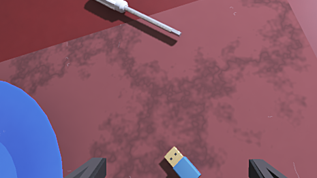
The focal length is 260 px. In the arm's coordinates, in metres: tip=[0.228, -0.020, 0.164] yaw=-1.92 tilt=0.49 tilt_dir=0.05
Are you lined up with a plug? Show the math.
Plug: pixel (181, 164)
Where the gripper would land: (206, 166)
Gap right in the image ≈ -0.020 m
Gap up in the image ≈ 0.001 m
Image right, in the arm's axes = (cos(yaw), sin(yaw)) = (cos(-1.92), sin(-1.92)) = (-0.342, -0.940)
Image up, in the arm's axes = (-sin(yaw), cos(yaw)) = (0.940, -0.342)
Move = gap right × image right + gap up × image up = -0.020 × (-0.342, -0.940) + 0.001 × (0.940, -0.342) = (0.008, 0.018) m
New position = tip + move = (0.228, -0.020) + (0.008, 0.018) = (0.236, -0.002) m
Length of the move = √(0.008² + 0.018²) = 0.01970 m
Lined up (within 0.02 m)? 0.01970 < 0.02, so yes
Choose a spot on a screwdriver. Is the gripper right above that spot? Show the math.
Screwdriver: pixel (124, 7)
Where the gripper would land: (206, 166)
Gap right in the image ≈ -0.085 m
Gap up in the image ≈ 0.162 m
Image right, in the arm's axes = (cos(yaw), sin(yaw)) = (cos(-1.92), sin(-1.92)) = (-0.342, -0.940)
Image up, in the arm's axes = (-sin(yaw), cos(yaw)) = (0.940, -0.342)
Move = gap right × image right + gap up × image up = -0.085 × (-0.342, -0.940) + 0.162 × (0.940, -0.342) = (0.181, 0.024) m
New position = tip + move = (0.228, -0.020) + (0.181, 0.024) = (0.409, 0.004) m
Length of the move = √(0.181² + 0.024²) = 0.183 m
Lined up (within 0.02 m)? 0.183 ≥ 0.02, so no
